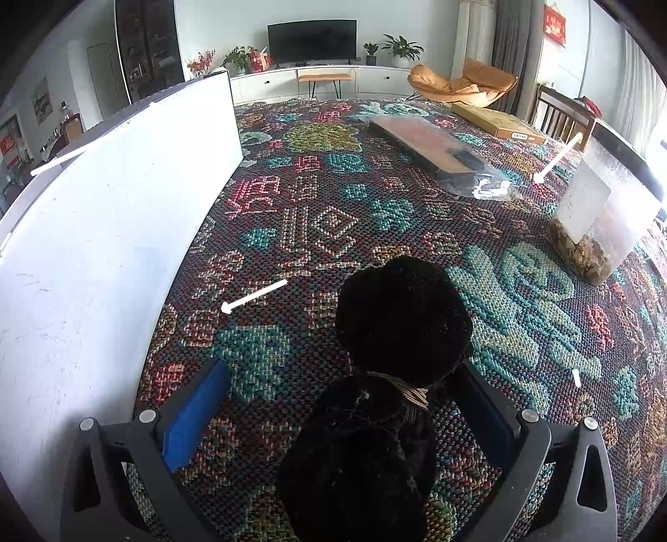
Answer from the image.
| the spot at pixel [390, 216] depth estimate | 6.9 inches |
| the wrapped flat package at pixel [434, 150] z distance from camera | 8.9 inches |
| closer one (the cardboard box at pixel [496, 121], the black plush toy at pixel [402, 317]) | the black plush toy |
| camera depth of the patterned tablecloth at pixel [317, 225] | 6.7 inches |
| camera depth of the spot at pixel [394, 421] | 2.9 inches |
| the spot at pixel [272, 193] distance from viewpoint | 7.7 inches |
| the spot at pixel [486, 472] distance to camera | 3.1 inches |
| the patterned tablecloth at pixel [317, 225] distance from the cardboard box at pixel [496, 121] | 16.7 inches |
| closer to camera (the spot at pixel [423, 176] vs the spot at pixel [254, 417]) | the spot at pixel [254, 417] |
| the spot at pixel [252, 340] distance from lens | 4.8 inches |
